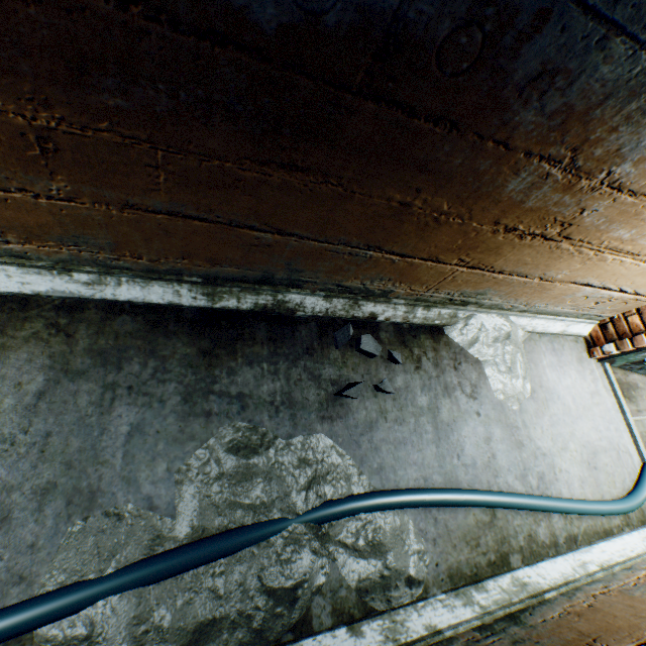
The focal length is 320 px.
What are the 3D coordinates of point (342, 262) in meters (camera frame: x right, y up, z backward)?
(0.10, 0.30, -1.64)

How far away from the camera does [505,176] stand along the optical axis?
3.89 ft

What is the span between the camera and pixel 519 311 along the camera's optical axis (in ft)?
8.29

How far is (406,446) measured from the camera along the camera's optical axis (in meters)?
1.93

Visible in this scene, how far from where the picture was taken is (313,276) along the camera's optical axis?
173cm

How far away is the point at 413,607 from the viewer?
157 cm

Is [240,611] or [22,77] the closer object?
[22,77]

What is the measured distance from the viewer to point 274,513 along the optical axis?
57.9 inches

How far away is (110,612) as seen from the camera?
1.14 m

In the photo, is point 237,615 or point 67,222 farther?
point 237,615

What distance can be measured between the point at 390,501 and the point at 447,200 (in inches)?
57.8

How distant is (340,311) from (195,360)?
2.93ft

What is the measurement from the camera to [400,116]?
0.93 metres

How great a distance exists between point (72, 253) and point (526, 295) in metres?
2.63

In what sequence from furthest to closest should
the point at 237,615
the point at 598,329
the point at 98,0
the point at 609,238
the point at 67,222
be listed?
the point at 598,329
the point at 609,238
the point at 237,615
the point at 67,222
the point at 98,0

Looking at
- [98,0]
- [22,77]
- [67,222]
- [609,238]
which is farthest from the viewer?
[609,238]

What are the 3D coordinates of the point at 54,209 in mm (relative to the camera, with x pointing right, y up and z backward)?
(-950, 401, -1141)

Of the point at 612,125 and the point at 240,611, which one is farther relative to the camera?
the point at 240,611

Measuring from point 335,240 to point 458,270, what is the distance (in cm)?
79

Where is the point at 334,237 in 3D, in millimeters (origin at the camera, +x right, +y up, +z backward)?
(52, 379, -1437)

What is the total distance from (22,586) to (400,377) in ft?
6.33

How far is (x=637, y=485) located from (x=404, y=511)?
2121 mm

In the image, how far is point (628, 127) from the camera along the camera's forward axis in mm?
1036
